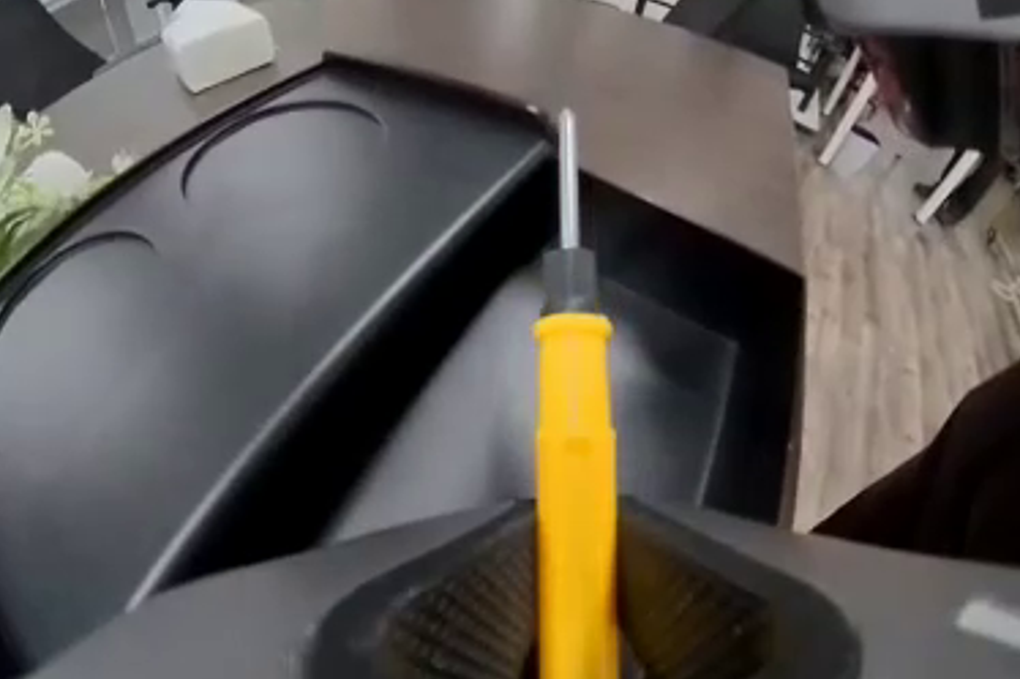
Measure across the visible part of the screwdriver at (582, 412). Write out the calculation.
Real span ≈ 2.1 cm
Opposite edges: (537, 413), (613, 412)
Span in pixels = √((613 - 537)² + (413 - 412)²) = 76 px
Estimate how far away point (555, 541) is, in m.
0.100
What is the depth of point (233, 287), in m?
0.101
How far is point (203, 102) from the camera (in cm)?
28.6
